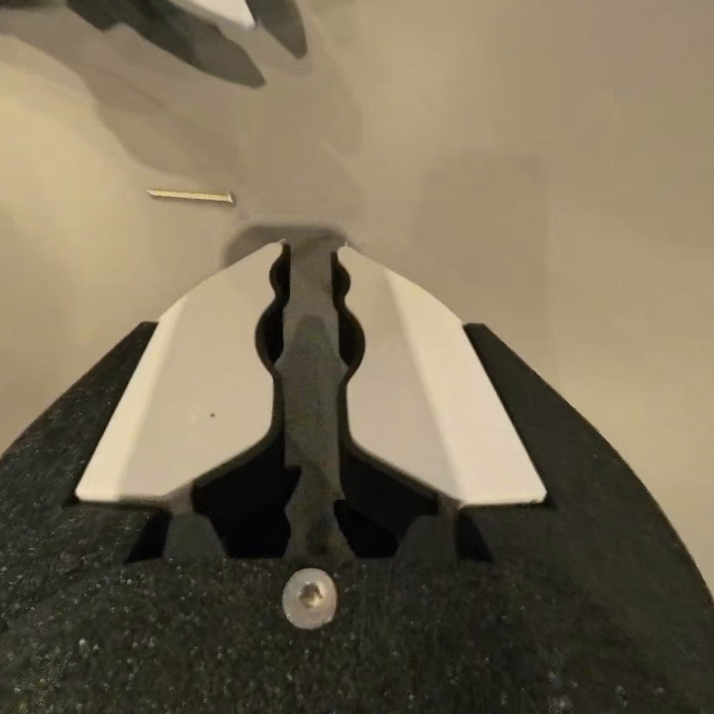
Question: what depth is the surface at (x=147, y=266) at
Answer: ~6.0 inches

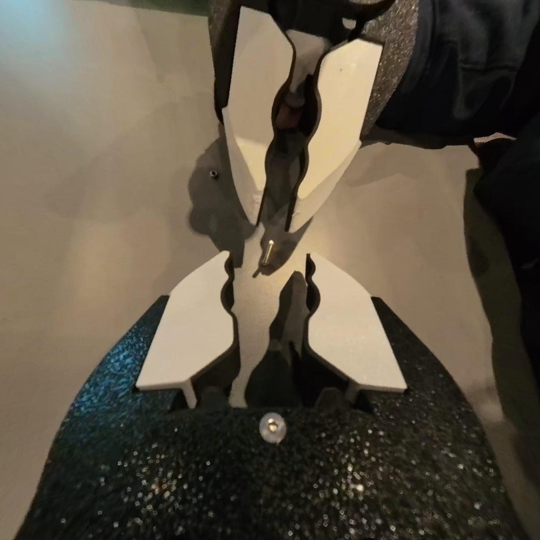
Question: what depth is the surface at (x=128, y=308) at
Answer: ~5.4 inches

